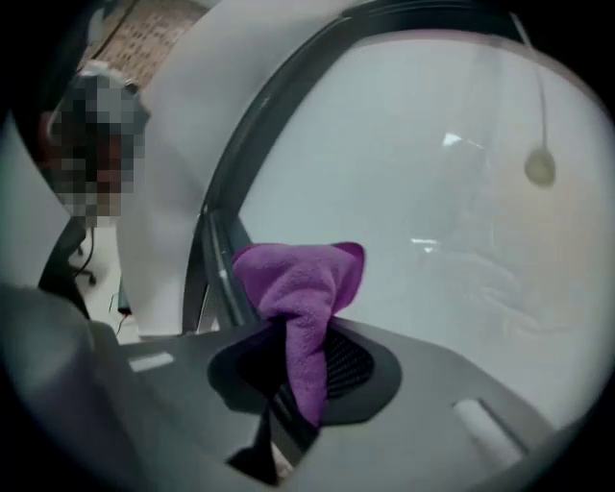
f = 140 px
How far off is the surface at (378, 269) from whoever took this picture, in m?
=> About 0.17 m.
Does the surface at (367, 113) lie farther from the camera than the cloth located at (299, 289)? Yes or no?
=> Yes.
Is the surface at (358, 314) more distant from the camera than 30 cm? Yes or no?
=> No.
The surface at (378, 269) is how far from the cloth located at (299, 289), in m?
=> About 0.12 m.
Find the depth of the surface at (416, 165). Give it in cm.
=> About 15 cm.
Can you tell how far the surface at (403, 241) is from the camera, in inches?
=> About 6 in.
